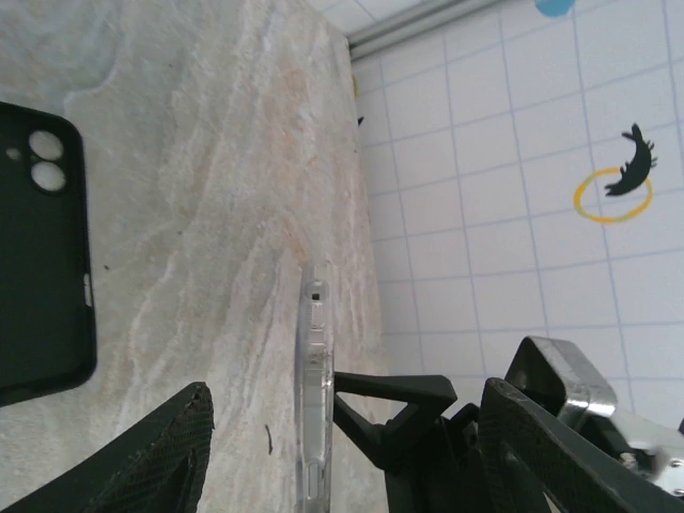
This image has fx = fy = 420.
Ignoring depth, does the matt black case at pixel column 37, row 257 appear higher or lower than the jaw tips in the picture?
Higher.
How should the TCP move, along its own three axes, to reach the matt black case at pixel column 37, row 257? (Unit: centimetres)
Left by 16.2 cm, then down by 2.7 cm, then forward by 12.5 cm.
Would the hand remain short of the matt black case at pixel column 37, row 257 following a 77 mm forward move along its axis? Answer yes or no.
Yes.
